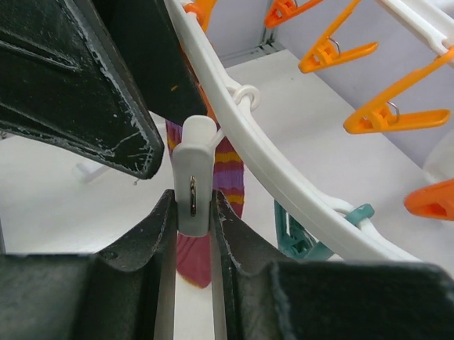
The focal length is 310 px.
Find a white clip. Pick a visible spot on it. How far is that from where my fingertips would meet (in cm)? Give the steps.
Where the fingertips would meet: pixel (195, 196), depth ≈ 14.9 cm
White clip: pixel (193, 157), depth ≈ 11.1 cm
Forward = object depth - fingertip depth = 11.1 - 14.9 = -3.8 cm
Right of the fingertips ≈ 0.0 cm
Down from the fingertips ≈ -1.9 cm
Total distance = sqrt(forward^2 + right^2 + down^2) = sqrt((-3.8)^2 + 0.0^2 + (-1.9)^2) = 4.2 cm
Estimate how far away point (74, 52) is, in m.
0.082
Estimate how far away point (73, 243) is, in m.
0.461
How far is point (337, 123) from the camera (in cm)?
63.3
